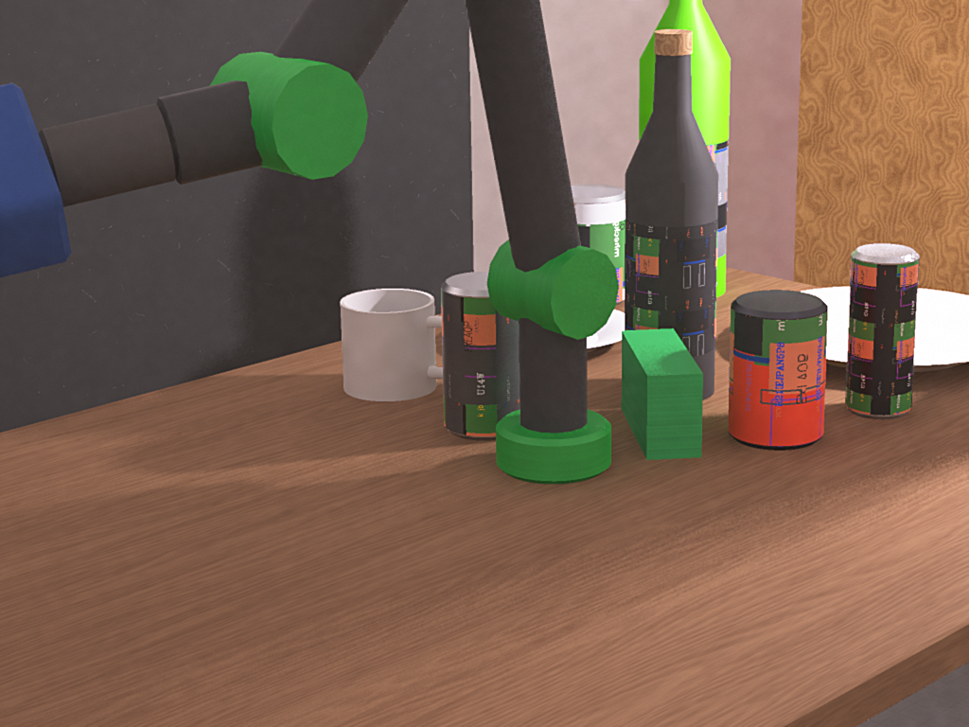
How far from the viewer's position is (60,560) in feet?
4.19

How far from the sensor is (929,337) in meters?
1.73

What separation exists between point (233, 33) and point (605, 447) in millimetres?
796

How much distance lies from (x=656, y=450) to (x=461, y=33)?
0.91 metres

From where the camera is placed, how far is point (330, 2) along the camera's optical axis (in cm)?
113.0

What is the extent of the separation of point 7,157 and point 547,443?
0.49 meters

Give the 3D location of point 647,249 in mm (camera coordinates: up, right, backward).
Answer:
(92, 132, -1542)

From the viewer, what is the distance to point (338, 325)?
218.0cm

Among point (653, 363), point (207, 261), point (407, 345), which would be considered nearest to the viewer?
point (653, 363)

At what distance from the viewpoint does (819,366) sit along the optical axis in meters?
1.45

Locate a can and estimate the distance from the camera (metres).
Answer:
(477, 359), 1.472 metres

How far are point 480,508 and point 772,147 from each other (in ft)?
10.34

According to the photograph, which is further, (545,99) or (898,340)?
(898,340)

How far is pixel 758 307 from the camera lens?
4.741ft

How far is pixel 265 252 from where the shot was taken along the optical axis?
2.08 meters

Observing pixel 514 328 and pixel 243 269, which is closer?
pixel 514 328

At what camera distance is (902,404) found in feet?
5.00

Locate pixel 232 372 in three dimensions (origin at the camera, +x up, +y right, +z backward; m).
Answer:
(-0.008, -0.222, -1.680)
